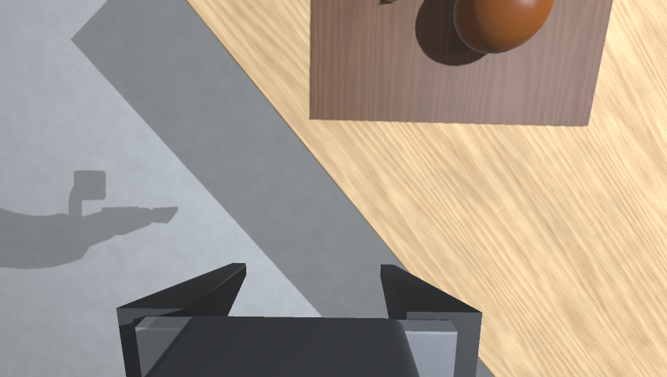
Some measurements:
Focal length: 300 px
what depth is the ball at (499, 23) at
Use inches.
~7.0 inches

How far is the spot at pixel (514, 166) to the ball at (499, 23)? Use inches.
~4.6 inches

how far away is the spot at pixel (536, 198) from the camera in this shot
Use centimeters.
~25.2 centimeters

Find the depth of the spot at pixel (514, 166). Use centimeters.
~24.7 centimeters

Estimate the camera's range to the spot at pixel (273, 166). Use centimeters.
~105.8 centimeters

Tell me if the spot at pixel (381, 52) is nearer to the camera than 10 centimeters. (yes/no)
no

